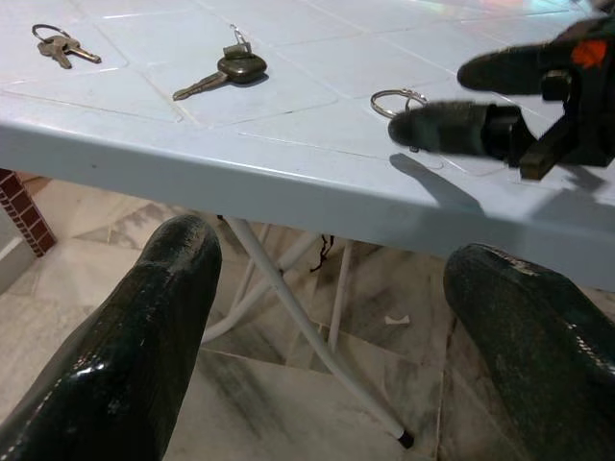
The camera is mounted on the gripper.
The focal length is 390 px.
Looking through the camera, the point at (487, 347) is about 0.082 metres away.
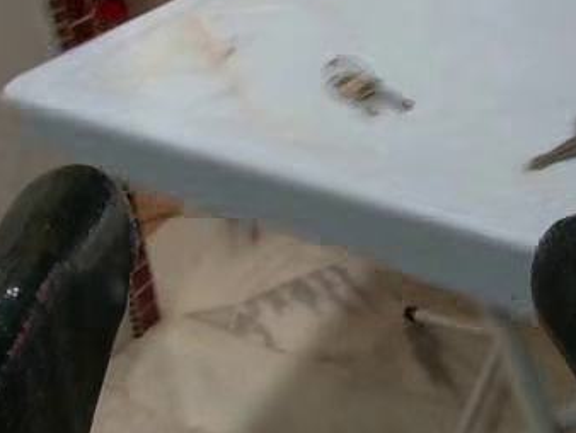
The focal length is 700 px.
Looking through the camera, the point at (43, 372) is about 0.071 metres away.
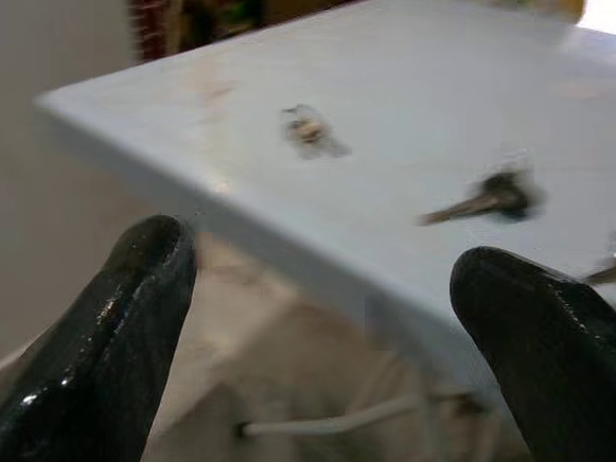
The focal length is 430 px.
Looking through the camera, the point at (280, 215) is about 0.277 metres away.
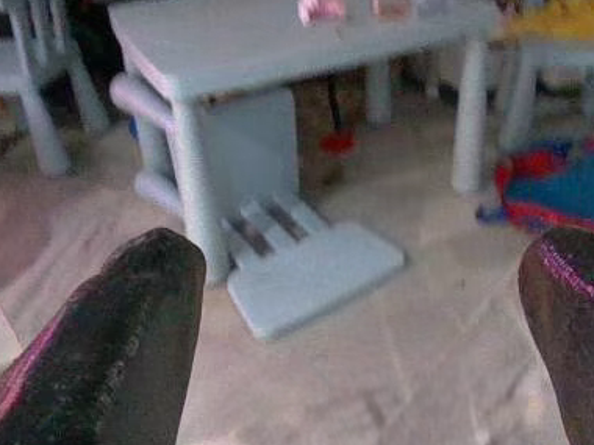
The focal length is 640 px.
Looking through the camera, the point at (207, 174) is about 1.238 metres away.
